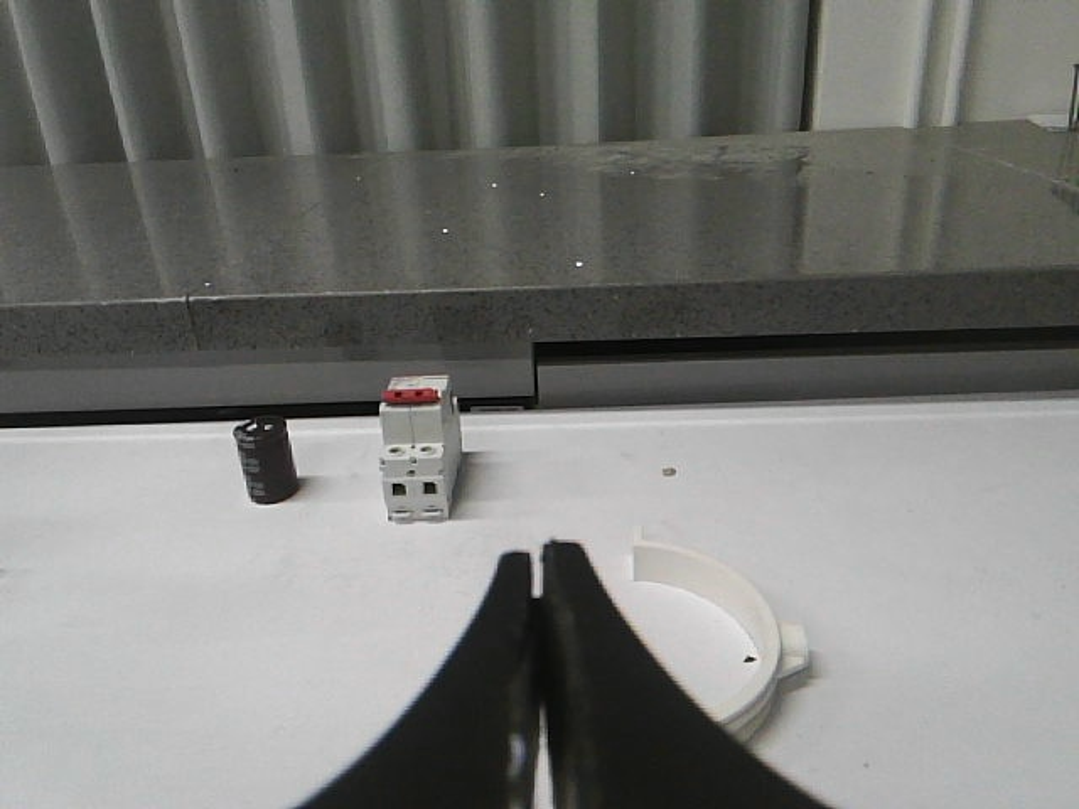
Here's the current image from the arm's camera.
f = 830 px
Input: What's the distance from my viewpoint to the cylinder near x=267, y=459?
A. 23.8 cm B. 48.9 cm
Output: B
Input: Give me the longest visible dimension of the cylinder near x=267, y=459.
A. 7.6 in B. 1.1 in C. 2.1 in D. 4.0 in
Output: C
